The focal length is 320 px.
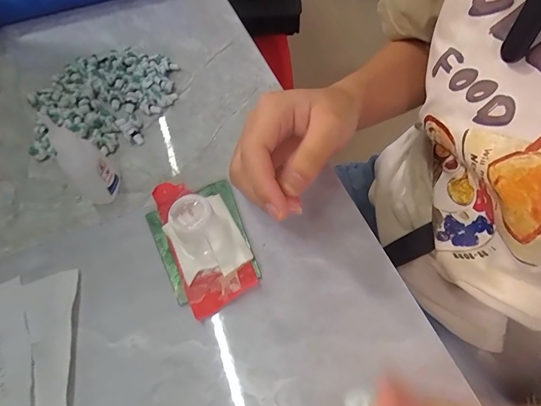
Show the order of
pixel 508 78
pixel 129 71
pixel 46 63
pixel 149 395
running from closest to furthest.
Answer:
pixel 149 395, pixel 508 78, pixel 129 71, pixel 46 63

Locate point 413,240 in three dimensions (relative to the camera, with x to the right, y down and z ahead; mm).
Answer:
(140, 37, 311)

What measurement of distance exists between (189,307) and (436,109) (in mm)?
244

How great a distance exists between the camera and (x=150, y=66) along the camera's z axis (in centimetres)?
32.9

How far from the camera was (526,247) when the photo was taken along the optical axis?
207 millimetres

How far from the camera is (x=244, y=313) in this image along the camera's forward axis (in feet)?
0.668

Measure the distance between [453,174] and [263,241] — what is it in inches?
7.86

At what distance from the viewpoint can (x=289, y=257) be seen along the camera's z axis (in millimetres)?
223

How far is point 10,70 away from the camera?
0.358m

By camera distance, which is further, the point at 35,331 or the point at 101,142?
the point at 101,142

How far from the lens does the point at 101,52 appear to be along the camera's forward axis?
13.50 inches

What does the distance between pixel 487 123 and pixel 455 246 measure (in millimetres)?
108

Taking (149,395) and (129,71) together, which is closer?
(149,395)

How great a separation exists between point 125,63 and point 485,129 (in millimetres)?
340

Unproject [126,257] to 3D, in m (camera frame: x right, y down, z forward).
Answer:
(-0.104, 0.040, 0.228)

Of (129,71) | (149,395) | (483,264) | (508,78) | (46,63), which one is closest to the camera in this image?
(149,395)

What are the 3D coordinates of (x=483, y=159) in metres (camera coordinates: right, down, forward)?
(0.149, -0.031, 0.221)

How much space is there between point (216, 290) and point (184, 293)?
0.021 m

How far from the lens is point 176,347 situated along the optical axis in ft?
0.648

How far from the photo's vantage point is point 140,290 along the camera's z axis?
0.707 feet

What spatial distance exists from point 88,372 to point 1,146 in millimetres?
236

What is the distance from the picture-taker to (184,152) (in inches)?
10.89

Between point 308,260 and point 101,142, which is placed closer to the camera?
point 308,260
